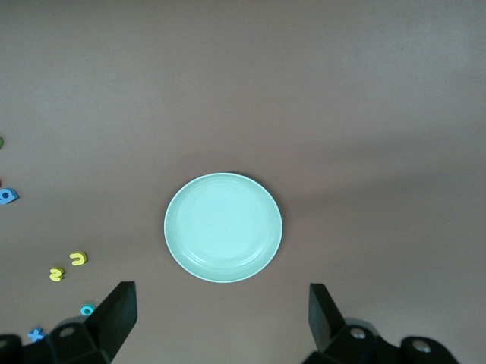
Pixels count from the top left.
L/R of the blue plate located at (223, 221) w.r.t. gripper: left
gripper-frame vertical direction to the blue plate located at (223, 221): down
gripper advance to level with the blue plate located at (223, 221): 34.5 cm
